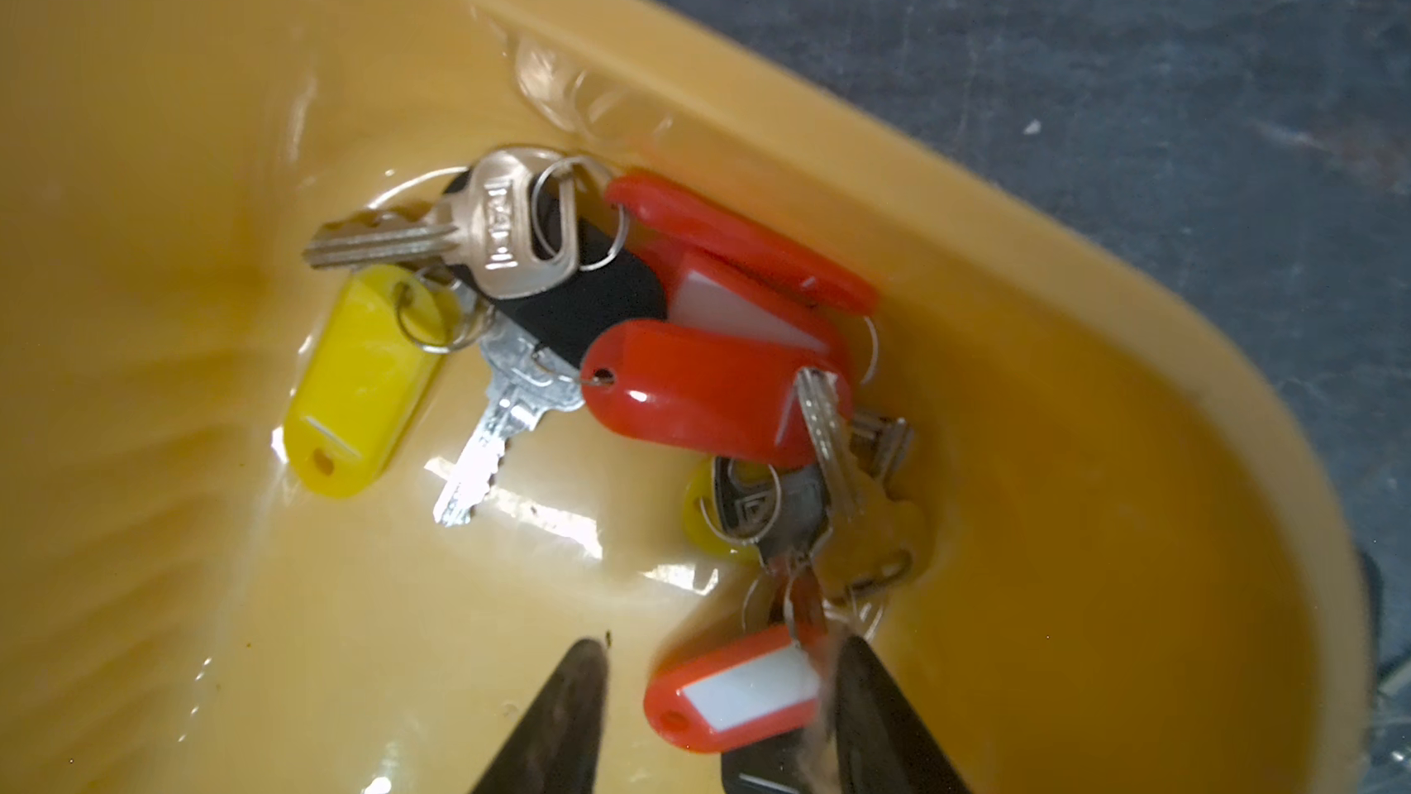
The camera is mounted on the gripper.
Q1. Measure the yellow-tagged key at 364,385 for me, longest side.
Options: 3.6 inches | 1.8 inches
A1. 1.8 inches

